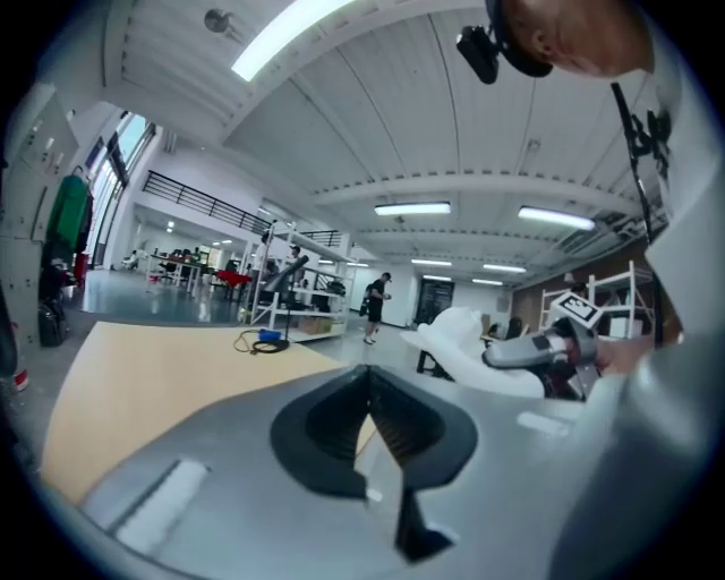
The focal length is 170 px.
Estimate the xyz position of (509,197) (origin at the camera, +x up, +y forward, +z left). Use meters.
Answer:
(1.265, 1.878, -2.089)

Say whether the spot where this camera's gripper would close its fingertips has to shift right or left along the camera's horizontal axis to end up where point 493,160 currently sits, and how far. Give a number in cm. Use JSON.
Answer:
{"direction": "right", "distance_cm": 143.6}

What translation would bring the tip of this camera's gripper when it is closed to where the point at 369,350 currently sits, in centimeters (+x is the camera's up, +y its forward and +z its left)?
(-121.6, 306.2, -9.1)

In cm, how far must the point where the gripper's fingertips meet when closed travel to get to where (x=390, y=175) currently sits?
258.9

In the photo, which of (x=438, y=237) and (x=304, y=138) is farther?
(x=438, y=237)

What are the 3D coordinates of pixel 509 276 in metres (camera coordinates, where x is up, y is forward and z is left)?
(0.254, 4.500, -4.597)

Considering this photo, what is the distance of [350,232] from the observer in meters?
4.137

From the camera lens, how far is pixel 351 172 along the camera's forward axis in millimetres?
2220

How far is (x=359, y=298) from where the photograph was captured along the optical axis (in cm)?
605.9

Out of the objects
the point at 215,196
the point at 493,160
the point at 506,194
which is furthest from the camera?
the point at 215,196

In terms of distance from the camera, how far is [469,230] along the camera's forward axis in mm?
3188

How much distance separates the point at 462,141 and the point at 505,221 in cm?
195.1

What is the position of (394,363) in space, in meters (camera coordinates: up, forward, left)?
(-1.329, 2.729, -0.510)

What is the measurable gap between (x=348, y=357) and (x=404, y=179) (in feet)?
9.297

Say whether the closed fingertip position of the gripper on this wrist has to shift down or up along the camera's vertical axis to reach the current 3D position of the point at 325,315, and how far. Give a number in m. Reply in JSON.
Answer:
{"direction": "down", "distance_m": 0.532}

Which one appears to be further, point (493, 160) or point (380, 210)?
point (380, 210)

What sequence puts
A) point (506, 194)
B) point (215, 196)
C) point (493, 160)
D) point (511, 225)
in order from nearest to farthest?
point (493, 160) → point (506, 194) → point (511, 225) → point (215, 196)

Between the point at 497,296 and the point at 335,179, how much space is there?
6.011 metres

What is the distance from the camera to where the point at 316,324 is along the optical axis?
2990 mm

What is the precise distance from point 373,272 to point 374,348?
10.076 ft

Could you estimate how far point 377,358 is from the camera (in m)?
2.841

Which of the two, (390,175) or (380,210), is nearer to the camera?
(390,175)

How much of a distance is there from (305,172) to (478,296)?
241.32 inches

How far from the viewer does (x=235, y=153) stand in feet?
5.464

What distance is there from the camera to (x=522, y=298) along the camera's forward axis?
432.9 cm

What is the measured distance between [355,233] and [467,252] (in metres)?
3.113

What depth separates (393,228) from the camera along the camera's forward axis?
12.863ft
